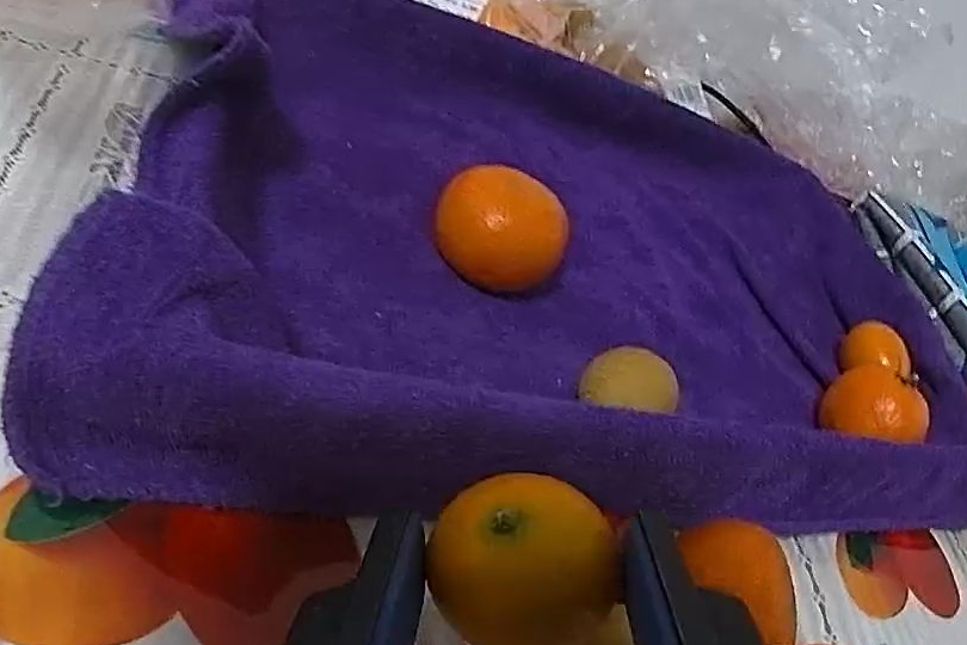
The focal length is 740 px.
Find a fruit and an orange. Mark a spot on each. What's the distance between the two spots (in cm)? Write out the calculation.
Fruit: at (523, 558), depth ≈ 10.9 cm
Orange: at (497, 219), depth ≈ 21.0 cm
Offset across the image ≈ 6.9 cm
Depth offset = 21.0 − 10.9 = 10.1 cm
Total distance = √(offset across the image² + depth offset²) = √(6.9² + 10.1²) = 12.2 cm
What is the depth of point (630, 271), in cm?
27.7
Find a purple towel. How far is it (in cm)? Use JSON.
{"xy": [251, 326], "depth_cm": 12.9}
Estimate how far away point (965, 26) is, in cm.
52.4
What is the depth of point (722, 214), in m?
0.362
